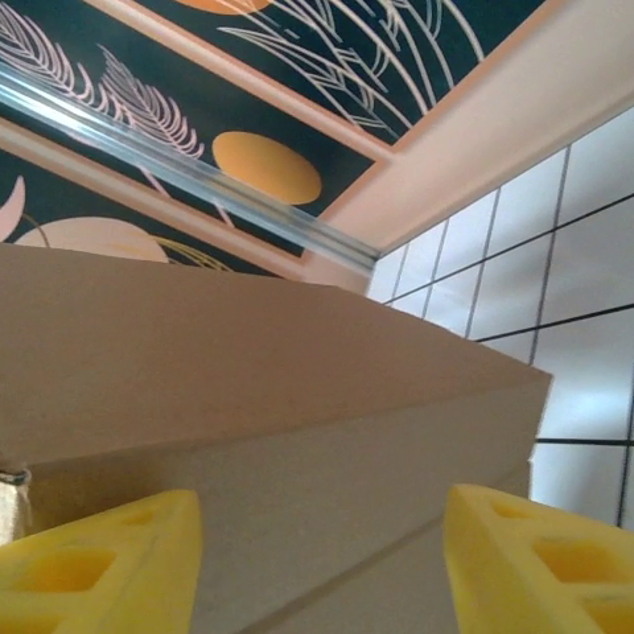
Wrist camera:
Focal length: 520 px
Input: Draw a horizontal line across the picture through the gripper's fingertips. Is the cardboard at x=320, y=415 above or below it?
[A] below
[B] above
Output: B
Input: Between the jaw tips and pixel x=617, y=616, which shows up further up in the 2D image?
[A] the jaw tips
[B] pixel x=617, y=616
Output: A
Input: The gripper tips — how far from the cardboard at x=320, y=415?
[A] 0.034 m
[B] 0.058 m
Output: A
